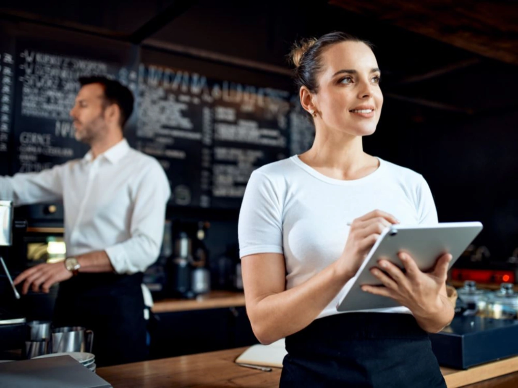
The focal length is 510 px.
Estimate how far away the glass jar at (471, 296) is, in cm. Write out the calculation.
Endpoints: (471, 280), (471, 315)
Real size ≈ 12.1 cm
Size in the image = 315 - 280 = 35 px
Distance = focal length · real size / size in the image = 510 · 12.1 / 35 = 176.3 cm
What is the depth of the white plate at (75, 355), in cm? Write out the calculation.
Endpoints: (38, 356), (94, 361)
Real size ≈ 13.2 cm
Size in the image = √((94 - 38)² + (361 - 356)²) = 56 px
Distance = focal length · real size / size in the image = 510 · 13.2 / 56 = 120.2 cm
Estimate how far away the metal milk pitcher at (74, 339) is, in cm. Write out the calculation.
Endpoints: (51, 339), (93, 339)
Real size ≈ 10.9 cm
Size in the image = 93 - 51 = 42 px
Distance = focal length · real size / size in the image = 510 · 10.9 / 42 = 132.4 cm
